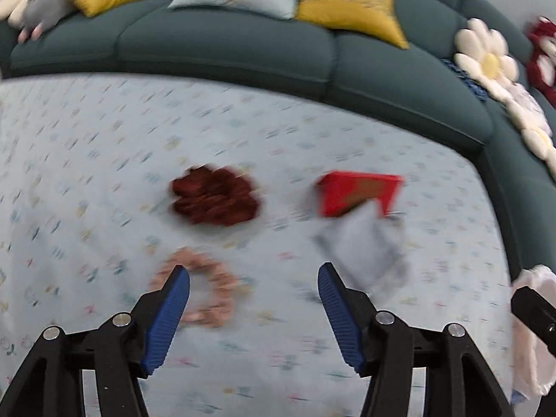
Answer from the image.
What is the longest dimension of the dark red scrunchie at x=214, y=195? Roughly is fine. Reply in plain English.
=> Measured end to end, the dark red scrunchie at x=214, y=195 is approximately 9 cm.
